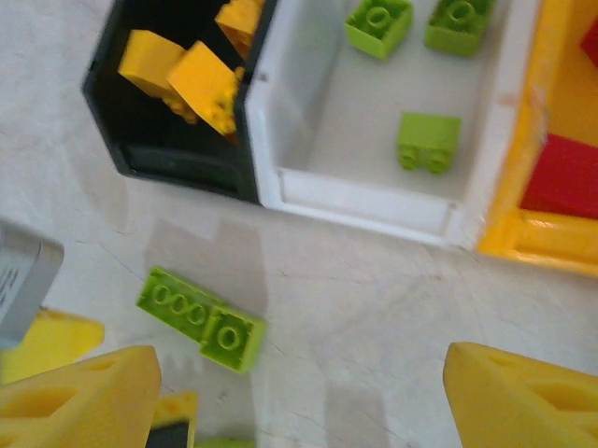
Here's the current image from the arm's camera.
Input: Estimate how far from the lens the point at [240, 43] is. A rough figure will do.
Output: approx. 25 centimetres
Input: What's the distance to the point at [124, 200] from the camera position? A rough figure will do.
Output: approx. 30 centimetres
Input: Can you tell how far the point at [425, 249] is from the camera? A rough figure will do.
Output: approx. 22 centimetres
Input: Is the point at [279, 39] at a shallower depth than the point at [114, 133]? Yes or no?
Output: yes
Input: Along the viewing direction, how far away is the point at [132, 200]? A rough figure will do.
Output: approx. 30 centimetres
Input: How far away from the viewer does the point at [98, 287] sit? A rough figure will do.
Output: approx. 29 centimetres
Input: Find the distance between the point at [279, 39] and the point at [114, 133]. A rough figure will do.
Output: approx. 13 centimetres
